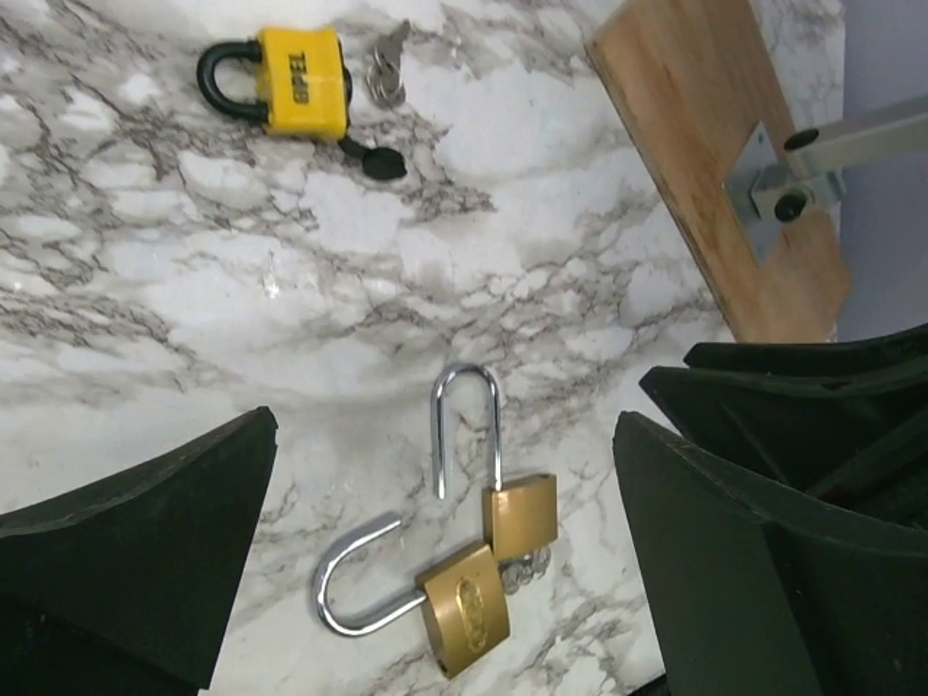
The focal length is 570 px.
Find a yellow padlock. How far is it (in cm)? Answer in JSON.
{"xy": [305, 79], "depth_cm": 26.0}
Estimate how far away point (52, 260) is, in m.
0.23
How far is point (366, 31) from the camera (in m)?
0.31
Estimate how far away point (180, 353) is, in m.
0.26
